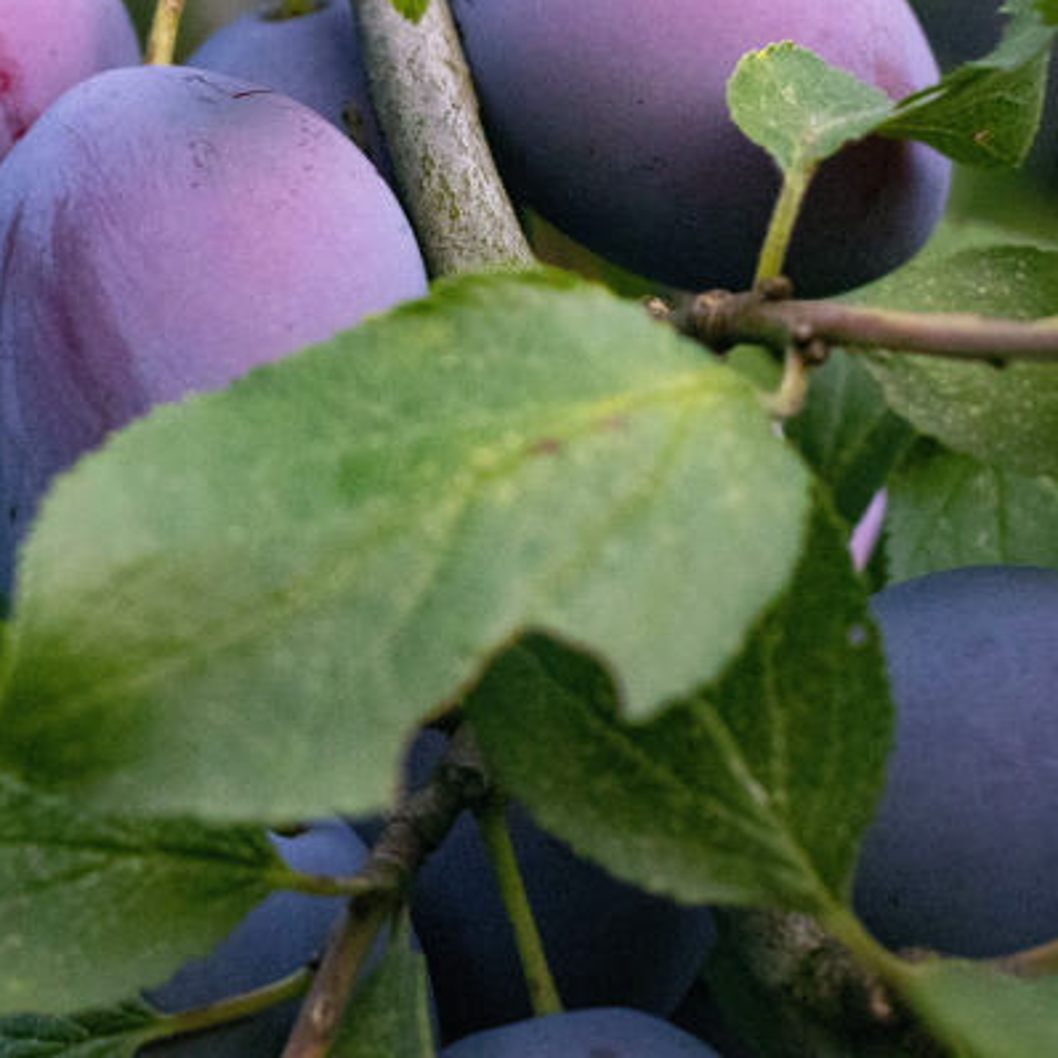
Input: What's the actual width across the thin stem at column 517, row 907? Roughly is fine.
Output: 2 mm
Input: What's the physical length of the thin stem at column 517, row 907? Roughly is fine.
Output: 16 mm
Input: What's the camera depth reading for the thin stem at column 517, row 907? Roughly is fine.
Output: 211 mm
